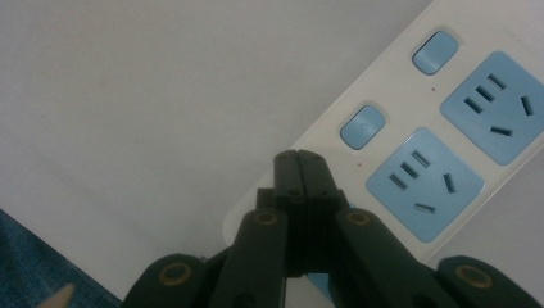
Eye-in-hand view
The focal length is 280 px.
<question>If someone wrote a plus sign in front of their answer for the length of the blue switch at 363,126 minus the length of the blue socket at 425,184, did they err?</question>
<answer>Yes</answer>
<question>Does the right side of the frame lie nearer to the blue switch at 363,126 than the left side does?</question>
<answer>Yes</answer>
